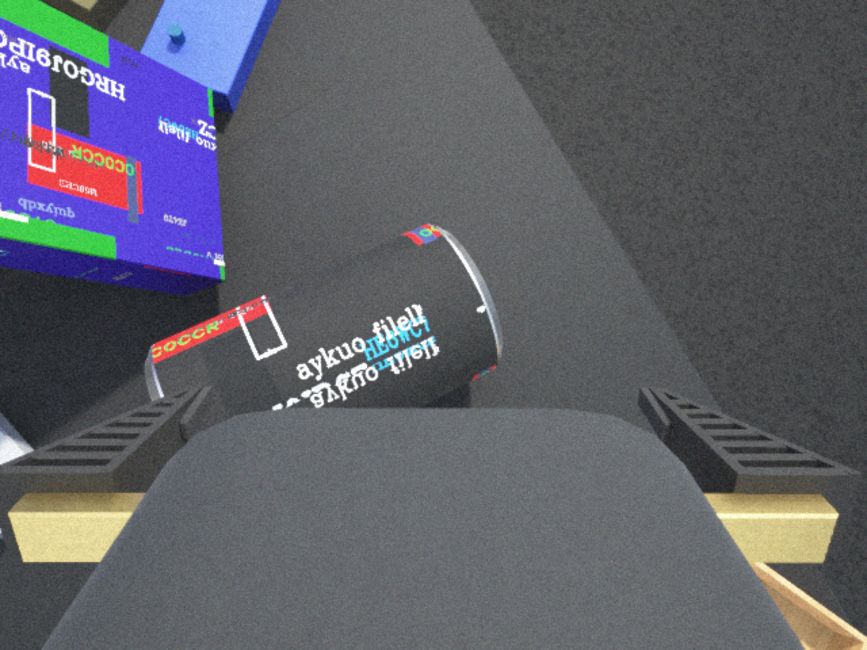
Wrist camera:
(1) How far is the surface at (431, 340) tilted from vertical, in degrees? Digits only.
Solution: 64
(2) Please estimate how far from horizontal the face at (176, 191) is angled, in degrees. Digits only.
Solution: 51
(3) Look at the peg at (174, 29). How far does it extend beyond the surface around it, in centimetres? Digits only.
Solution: 0.6
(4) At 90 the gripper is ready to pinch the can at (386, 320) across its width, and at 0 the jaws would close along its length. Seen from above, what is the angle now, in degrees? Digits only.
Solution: 27
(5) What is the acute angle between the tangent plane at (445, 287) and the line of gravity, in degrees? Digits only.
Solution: 89
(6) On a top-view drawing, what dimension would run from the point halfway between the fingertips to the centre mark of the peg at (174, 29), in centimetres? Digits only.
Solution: 19.8
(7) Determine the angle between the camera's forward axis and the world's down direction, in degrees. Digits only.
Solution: 14
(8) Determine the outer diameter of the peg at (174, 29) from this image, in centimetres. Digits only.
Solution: 0.6
